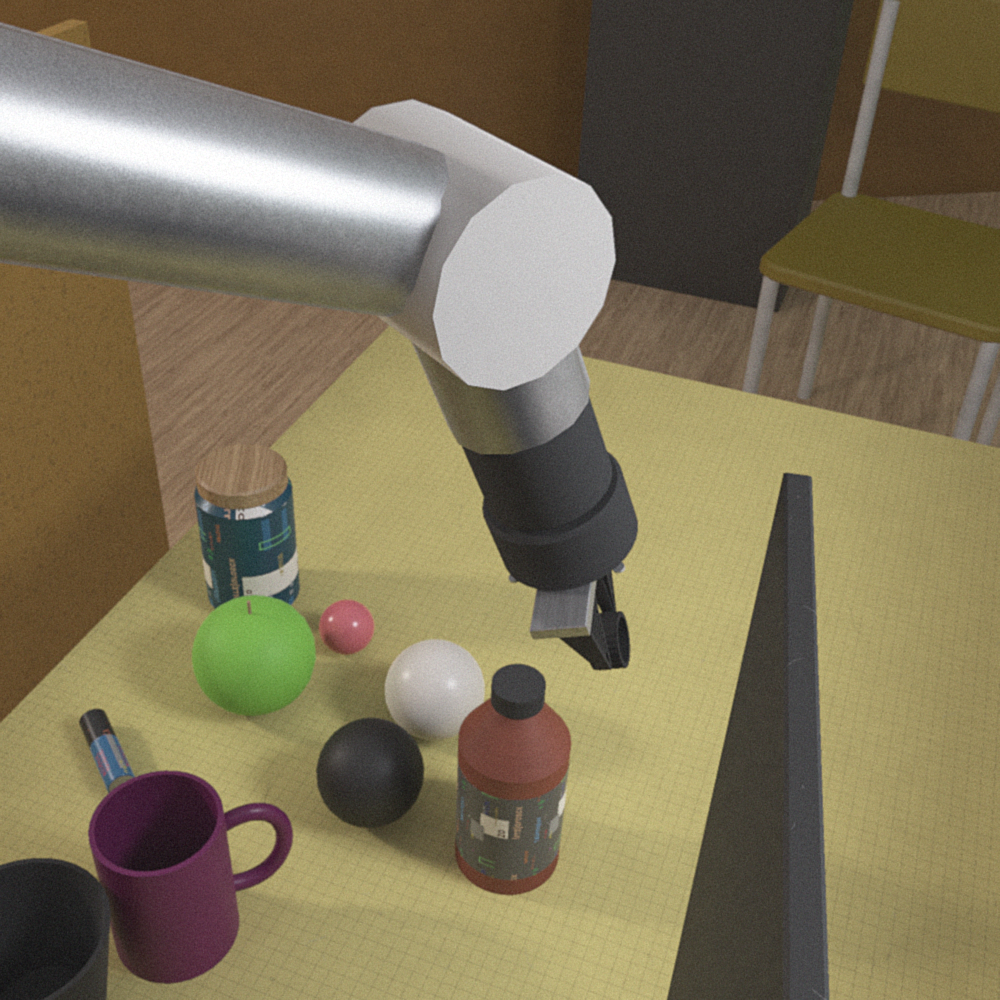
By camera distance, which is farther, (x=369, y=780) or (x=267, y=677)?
(x=267, y=677)

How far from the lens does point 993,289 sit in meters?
2.024

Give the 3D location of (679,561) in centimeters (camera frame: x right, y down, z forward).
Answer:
(14.6, 5.0, 97.7)

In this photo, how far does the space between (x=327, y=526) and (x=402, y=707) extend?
10.14 inches

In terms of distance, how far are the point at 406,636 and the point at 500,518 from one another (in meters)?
0.456

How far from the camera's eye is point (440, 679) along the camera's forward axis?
77.2 cm

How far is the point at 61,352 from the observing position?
134.0cm

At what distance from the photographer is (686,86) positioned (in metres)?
2.701

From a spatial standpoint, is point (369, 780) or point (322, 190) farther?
point (369, 780)

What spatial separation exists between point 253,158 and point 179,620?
2.112 feet

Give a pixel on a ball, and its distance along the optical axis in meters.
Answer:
(433,689), 0.770 meters

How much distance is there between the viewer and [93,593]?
1.515m

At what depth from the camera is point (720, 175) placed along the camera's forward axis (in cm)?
278.5

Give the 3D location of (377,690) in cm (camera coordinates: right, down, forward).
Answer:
(-8.6, 13.4, 84.6)

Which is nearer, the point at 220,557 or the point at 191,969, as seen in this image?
the point at 191,969

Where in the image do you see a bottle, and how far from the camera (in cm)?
(511, 785), 65.7 cm

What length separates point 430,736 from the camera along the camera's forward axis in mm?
785

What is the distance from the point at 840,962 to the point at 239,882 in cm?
34.7

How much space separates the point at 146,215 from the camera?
0.940ft
